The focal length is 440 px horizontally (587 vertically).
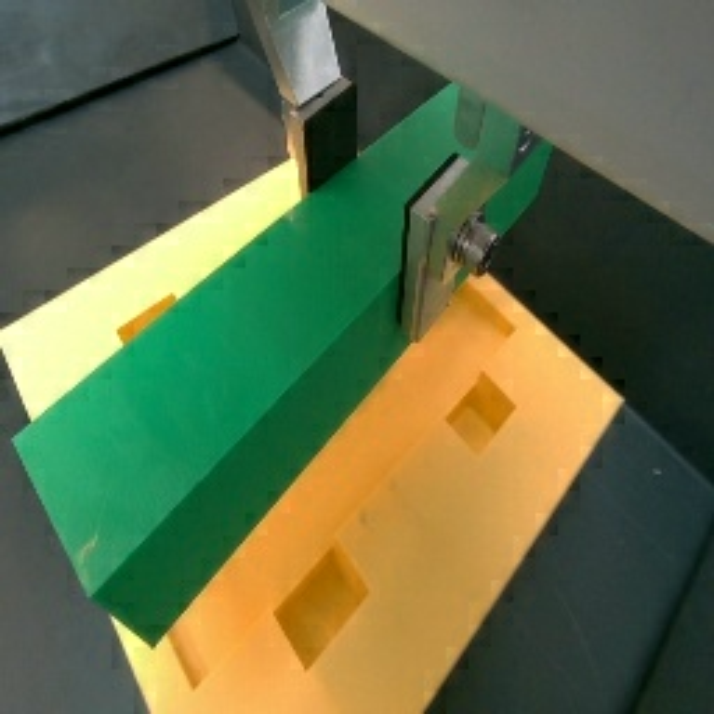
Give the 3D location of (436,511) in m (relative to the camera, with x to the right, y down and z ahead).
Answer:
(0.038, 0.051, 0.190)

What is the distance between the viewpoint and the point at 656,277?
0.25 metres

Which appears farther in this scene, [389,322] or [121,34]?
[121,34]

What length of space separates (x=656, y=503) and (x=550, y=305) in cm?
11.4

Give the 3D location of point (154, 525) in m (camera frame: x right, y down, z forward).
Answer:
(-0.039, 0.025, 0.087)

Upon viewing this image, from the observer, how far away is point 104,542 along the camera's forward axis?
85mm

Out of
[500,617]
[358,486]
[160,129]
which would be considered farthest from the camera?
[160,129]

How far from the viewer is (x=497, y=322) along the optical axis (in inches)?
9.94

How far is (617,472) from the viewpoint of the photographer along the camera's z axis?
266 millimetres

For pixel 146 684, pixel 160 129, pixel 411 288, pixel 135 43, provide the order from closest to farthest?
pixel 411 288 → pixel 146 684 → pixel 160 129 → pixel 135 43

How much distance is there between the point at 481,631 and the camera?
22.0cm

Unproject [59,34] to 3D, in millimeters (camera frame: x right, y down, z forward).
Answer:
(-265, -222, 396)

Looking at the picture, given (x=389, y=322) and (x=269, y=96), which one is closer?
(x=389, y=322)

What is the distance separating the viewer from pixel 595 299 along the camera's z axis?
284 millimetres

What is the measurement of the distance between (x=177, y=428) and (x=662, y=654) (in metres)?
0.25

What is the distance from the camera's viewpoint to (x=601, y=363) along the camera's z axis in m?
0.29

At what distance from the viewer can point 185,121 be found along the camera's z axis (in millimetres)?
407

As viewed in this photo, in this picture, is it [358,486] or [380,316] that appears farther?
[358,486]

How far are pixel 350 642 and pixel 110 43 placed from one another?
1.512 ft

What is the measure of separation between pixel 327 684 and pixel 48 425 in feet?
0.38

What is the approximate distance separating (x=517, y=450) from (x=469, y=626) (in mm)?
68

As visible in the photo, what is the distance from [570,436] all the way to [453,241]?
139mm

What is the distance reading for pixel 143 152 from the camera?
15.05 inches
